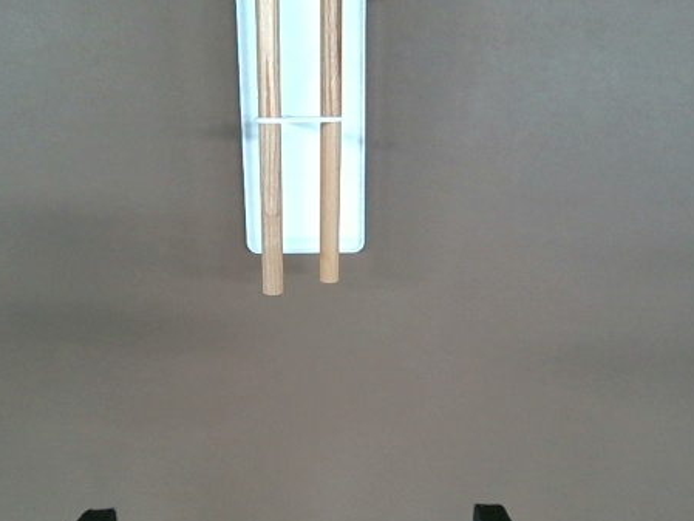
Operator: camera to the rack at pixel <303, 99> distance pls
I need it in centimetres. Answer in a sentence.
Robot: The rack at pixel <303, 99> has a depth from the camera of 51.4 cm.
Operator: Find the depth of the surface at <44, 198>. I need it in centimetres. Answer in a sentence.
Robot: Relative to the camera, the surface at <44, 198> sits at a depth of 52.6 cm.
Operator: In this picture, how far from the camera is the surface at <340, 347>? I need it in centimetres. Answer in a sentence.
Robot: Looking through the camera, the surface at <340, 347> is about 57.0 cm away.
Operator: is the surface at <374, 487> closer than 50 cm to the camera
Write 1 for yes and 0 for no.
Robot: 0
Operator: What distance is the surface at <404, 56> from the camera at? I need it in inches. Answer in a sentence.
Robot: Measured from the camera, the surface at <404, 56> is 20.2 in away.
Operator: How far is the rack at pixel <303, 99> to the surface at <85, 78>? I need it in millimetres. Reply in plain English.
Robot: Straight-line distance, the rack at pixel <303, 99> to the surface at <85, 78>: 184 mm.
